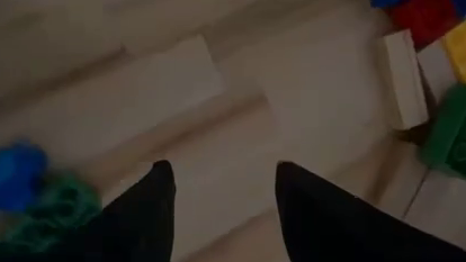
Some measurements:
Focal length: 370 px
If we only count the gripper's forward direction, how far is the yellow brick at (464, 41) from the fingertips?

The yellow brick at (464, 41) is 18.2cm ahead.

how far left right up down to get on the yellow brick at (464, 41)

You'd go 19.4cm right and 1.5cm up.

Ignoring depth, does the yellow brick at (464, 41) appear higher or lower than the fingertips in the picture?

The yellow brick at (464, 41) is higher in the picture.

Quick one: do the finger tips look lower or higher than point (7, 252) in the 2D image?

In the 2D image, the finger tips appear higher than point (7, 252).

